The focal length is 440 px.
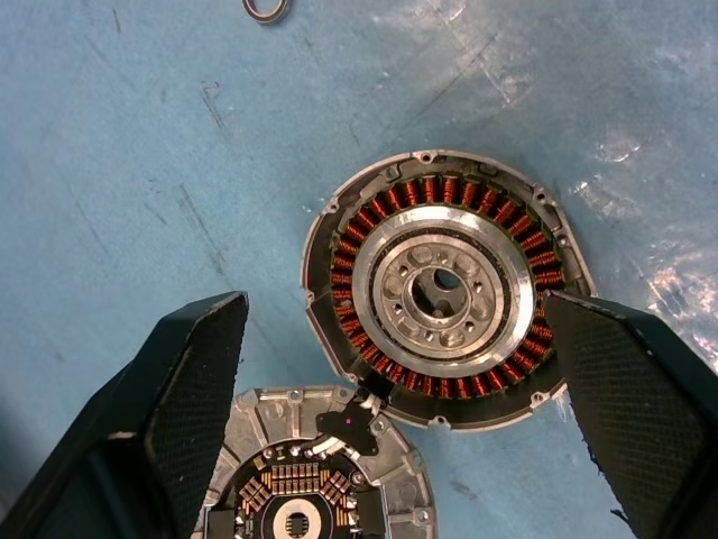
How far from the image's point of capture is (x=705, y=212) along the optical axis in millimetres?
131

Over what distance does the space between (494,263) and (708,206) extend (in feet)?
0.218

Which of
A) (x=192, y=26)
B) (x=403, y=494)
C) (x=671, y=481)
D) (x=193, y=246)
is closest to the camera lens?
(x=671, y=481)

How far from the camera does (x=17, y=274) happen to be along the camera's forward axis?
0.912ft

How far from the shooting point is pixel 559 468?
6.77 inches

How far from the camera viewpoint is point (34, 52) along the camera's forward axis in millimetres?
216

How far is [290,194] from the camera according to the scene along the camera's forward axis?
7.28 inches

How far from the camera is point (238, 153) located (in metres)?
0.189

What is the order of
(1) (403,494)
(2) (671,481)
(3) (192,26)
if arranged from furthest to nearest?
(3) (192,26), (1) (403,494), (2) (671,481)

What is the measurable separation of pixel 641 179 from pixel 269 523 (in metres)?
0.164

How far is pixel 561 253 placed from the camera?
5.04 inches

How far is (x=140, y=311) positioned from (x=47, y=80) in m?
0.126

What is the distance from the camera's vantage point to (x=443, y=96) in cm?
15.0

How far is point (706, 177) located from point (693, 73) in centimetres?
3.0

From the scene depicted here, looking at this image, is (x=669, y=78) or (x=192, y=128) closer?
(x=669, y=78)

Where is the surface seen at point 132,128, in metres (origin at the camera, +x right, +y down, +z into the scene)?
(-0.107, -0.070, 0.207)

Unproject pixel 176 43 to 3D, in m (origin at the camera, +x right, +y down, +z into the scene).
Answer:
(-0.077, -0.098, 0.184)

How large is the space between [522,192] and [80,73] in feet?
0.694

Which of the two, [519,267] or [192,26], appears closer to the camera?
[519,267]

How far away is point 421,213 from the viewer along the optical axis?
136 mm

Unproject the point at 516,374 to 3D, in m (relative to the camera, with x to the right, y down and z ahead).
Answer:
(0.050, 0.032, 0.142)

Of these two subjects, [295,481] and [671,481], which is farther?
[295,481]
